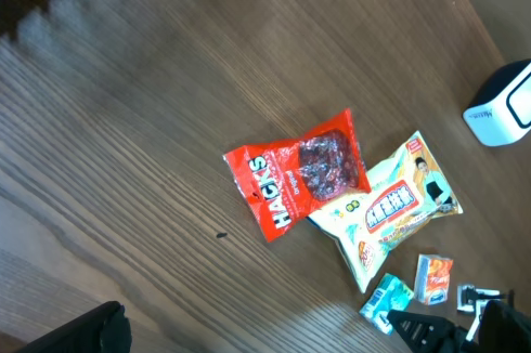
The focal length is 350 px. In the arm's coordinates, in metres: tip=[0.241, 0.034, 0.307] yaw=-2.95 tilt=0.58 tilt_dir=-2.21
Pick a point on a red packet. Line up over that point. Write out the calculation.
Red packet: at (296, 172)
Where the gripper would land: (175, 204)
Gap right in the picture ≈ 0.131 m
Gap up in the picture ≈ 0.036 m
Picture right, in the arm's axes = (cos(yaw), sin(yaw)) = (cos(-2.95), sin(-2.95)) = (-0.982, -0.190)
Picture up, in the arm's axes = (-sin(yaw), cos(yaw)) = (0.190, -0.982)
Move = gap right * picture right + gap up * picture up = 0.131 * (-0.982, -0.190) + 0.036 * (0.190, -0.982) = (-0.122, -0.060) m
Goal = tip + move = (0.241, 0.034) + (-0.122, -0.060) = (0.119, -0.026) m
Length of the move = sqrt((-0.122)^2 + (-0.060)^2) = 0.136 m
Lined up to begin with (within 0.02 m)? 0.136 >= 0.02, so no
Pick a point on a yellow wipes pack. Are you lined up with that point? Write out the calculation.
Yellow wipes pack: at (371, 220)
Where the gripper would land: (175, 204)
Gap right in the picture ≈ 0.244 m
Gap up in the picture ≈ -0.028 m
Picture right, in the arm's axes = (cos(yaw), sin(yaw)) = (cos(-2.95), sin(-2.95)) = (-0.982, -0.190)
Picture up, in the arm's axes = (-sin(yaw), cos(yaw)) = (0.190, -0.982)
Move = gap right * picture right + gap up * picture up = 0.244 * (-0.982, -0.190) + (-0.028) * (0.190, -0.982) = (-0.245, -0.019) m
Goal = tip + move = (0.241, 0.034) + (-0.245, -0.019) = (-0.004, 0.015) m
Length of the move = sqrt((-0.245)^2 + (-0.019)^2) = 0.246 m
Lined up (within 0.02 m)? 0.246 >= 0.02, so no
